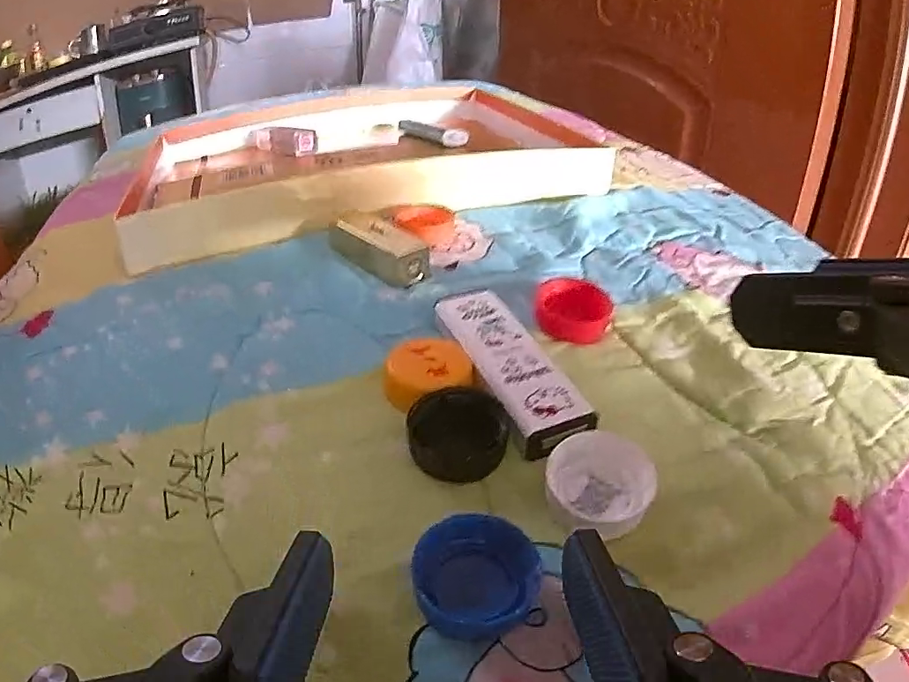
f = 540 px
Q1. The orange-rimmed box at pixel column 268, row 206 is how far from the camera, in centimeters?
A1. approximately 25.5 centimeters

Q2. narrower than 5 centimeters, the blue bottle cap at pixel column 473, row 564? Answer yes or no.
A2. yes

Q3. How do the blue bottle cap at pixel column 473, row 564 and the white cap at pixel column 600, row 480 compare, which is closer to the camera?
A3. the blue bottle cap

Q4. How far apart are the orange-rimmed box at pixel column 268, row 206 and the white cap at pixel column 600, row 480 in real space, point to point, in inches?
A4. approximately 8.4 inches

